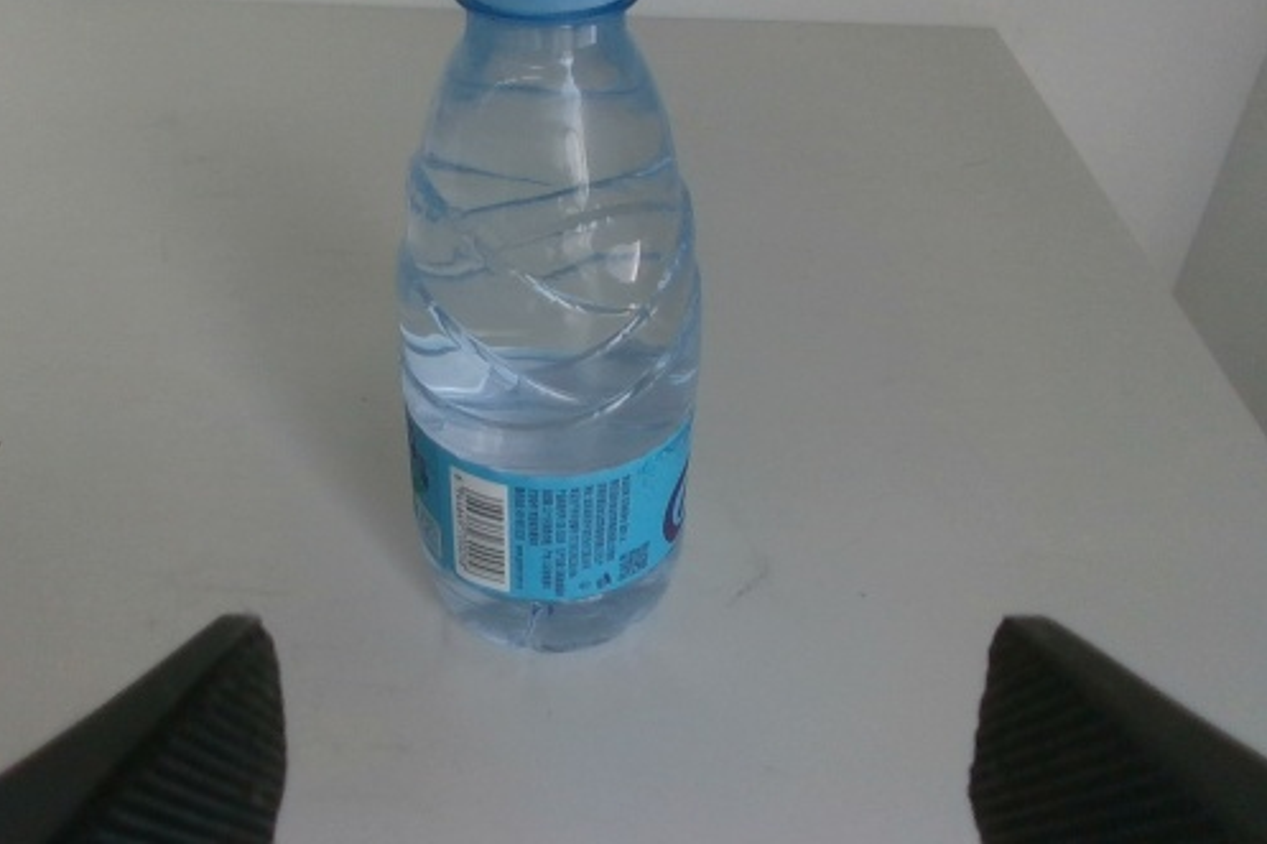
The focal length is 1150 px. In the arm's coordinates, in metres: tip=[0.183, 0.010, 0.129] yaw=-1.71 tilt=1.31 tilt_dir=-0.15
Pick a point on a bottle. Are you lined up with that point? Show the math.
Bottle: pixel (551, 279)
Spot straight below the gripper: below the picture
Offset right in the picture ≈ -0.012 m
Offset up in the picture ≈ 0.109 m
Picture right, in the arm's axes = (cos(yaw), sin(yaw)) = (cos(-1.71), sin(-1.71)) = (-0.139, -0.990)
Picture up, in the arm's axes = (-sin(yaw), cos(yaw)) = (0.990, -0.139)
Move = offset right · picture right + offset up · picture up = -0.012 · (-0.139, -0.990) + 0.109 · (0.990, -0.139) = (0.110, -0.003) m
Goal = tip + move = (0.183, 0.010) + (0.110, -0.003) = (0.293, 0.007) m
Length of the move = √(0.110² + (-0.003)²) = 0.110 m
Lined up (within 0.02 m)? 0.110 ≥ 0.02, so no
